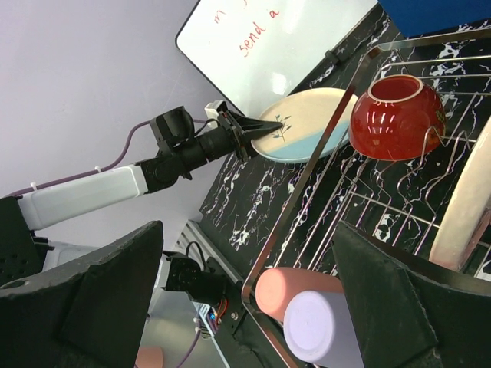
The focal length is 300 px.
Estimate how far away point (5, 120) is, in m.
0.64
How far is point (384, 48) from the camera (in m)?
0.39
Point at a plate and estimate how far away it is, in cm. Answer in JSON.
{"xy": [304, 113], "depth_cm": 57.2}
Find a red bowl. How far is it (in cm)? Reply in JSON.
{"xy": [394, 114], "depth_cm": 33.6}
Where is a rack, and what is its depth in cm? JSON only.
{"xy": [362, 201], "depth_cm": 45.9}
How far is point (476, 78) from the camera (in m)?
0.39
